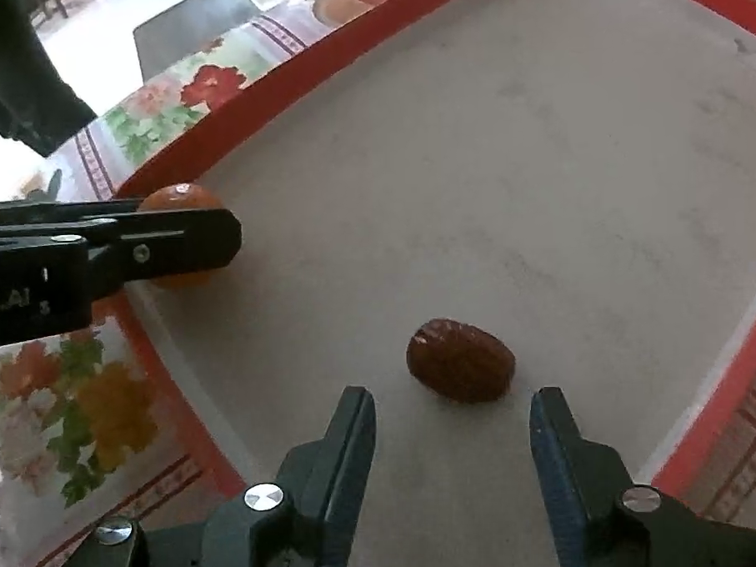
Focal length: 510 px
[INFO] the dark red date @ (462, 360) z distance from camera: 5 inches
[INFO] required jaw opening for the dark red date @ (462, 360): 1 inch
